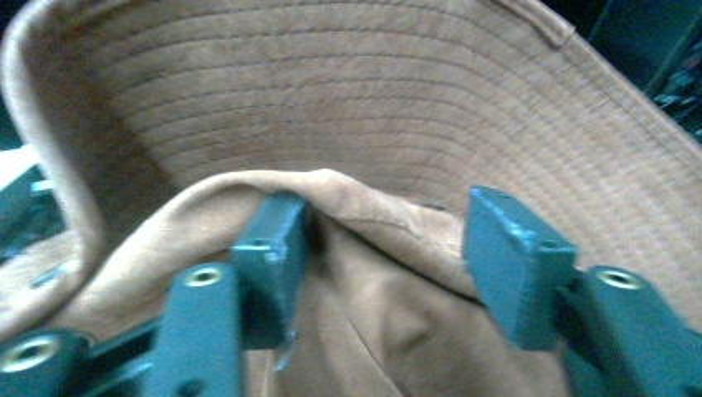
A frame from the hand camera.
<question>the depth at point (48, 210)?
a. 29.7cm
b. 20.3cm</question>
<answer>a.</answer>
<question>Give me the range from the camera to point (113, 186).
a. 29.2cm
b. 13.9cm</question>
<answer>b.</answer>
<question>What distance is point (547, 293) from the camera at?
a. 7.3cm
b. 15.2cm</question>
<answer>a.</answer>
<question>camera to point (265, 257) distance pls
a. 4.1cm
b. 7.0cm</question>
<answer>b.</answer>
<question>I'd like the distance from the camera to point (265, 253).
a. 10.1cm
b. 7.0cm</question>
<answer>b.</answer>
